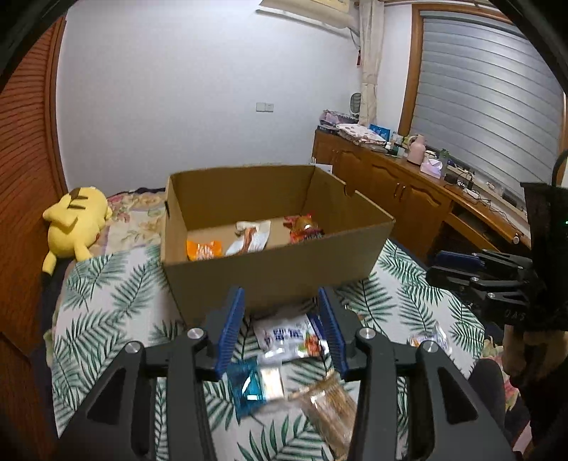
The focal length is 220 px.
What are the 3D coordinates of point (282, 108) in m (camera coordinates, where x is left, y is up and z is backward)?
(-0.003, 1.228, -1.857)

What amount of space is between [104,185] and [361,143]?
2.30 metres

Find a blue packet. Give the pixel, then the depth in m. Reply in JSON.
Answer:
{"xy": [250, 387], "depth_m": 0.186}

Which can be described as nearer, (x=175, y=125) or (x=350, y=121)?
(x=175, y=125)

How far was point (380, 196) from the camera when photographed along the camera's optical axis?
61.69 inches

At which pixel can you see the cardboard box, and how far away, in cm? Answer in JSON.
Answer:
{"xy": [277, 273], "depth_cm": 24.2}

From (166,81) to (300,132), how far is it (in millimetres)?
1416

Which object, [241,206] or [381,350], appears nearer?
[381,350]

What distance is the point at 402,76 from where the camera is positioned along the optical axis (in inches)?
53.63

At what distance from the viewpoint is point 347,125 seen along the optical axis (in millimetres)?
1745

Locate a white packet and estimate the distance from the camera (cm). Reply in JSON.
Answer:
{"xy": [288, 335], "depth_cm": 24.4}

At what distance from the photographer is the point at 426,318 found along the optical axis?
11.59 inches

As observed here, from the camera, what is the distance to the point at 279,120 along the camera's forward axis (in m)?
1.92

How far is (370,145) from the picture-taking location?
158.9 centimetres

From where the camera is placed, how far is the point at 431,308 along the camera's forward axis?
31.2 cm

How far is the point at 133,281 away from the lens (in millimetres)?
291

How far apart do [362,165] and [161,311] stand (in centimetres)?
178.1

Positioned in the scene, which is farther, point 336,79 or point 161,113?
point 336,79

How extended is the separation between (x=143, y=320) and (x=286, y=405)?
0.710 ft

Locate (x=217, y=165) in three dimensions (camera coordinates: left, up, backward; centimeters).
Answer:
(61.4, 66.6, -193.5)
